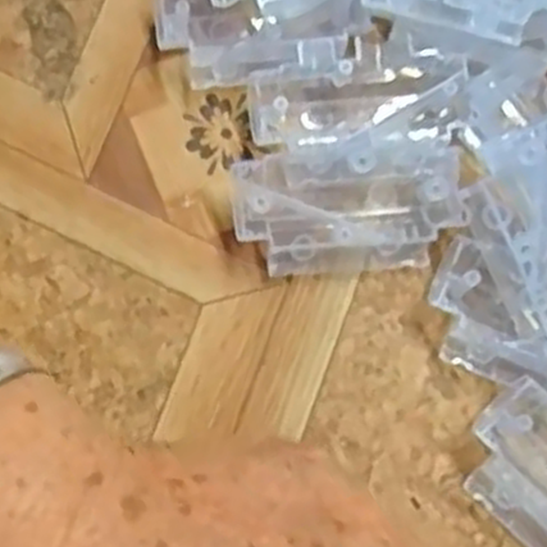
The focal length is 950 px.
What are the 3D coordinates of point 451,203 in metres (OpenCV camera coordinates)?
(0.054, -0.021, 0.303)

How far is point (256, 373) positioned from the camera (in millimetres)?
300

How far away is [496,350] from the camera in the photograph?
30.1 cm

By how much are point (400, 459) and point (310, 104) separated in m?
0.12

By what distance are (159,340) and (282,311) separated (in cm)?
4.0

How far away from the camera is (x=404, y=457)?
0.977 ft

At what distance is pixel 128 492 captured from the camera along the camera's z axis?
0.21m

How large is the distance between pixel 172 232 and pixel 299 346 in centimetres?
5.5

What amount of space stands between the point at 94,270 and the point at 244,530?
12.2 centimetres

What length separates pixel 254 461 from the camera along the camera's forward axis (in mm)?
232

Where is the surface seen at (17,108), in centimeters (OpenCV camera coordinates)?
(-8.7, -5.6, 31.5)

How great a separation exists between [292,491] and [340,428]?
0.251 ft

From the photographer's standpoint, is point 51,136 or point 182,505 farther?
point 51,136

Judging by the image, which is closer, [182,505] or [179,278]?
[182,505]

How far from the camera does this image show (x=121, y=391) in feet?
0.96

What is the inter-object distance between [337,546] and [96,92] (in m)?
0.18

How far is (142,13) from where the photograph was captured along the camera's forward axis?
32.6cm

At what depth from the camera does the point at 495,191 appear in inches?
11.71

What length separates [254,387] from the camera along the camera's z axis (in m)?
0.30

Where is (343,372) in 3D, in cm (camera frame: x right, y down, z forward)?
(2.1, 3.1, 30.2)
